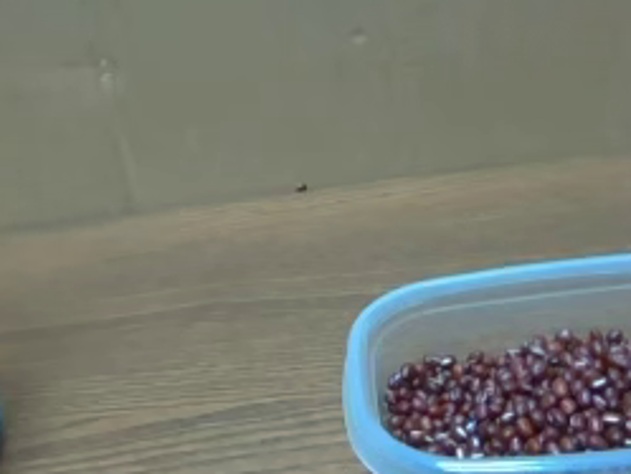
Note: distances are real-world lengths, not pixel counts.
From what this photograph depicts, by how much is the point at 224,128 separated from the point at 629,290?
1.159 ft

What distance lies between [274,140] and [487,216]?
0.556 ft

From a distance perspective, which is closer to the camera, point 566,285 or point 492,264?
point 566,285

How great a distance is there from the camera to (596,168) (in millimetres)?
594

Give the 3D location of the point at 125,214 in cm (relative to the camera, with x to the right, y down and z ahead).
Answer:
(-15.3, -1.9, 65.1)

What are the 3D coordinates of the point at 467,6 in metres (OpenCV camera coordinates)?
(0.104, -0.160, 0.575)

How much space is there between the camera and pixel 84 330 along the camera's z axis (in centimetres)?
50.0

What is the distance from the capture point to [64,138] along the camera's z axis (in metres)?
0.62

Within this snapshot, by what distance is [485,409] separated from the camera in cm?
32.3

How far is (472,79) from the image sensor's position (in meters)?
0.60

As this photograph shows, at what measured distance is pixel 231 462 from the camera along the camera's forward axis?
0.38 metres

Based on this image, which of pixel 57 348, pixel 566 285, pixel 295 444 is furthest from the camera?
pixel 57 348

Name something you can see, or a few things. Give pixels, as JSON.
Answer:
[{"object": "clear plastic tub", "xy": [596, 422]}]

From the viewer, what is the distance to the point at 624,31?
0.58m

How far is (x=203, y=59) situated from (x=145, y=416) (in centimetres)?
28.4

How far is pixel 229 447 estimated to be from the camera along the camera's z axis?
38.8 cm

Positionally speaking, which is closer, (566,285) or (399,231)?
(566,285)

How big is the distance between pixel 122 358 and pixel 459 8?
1.079 feet
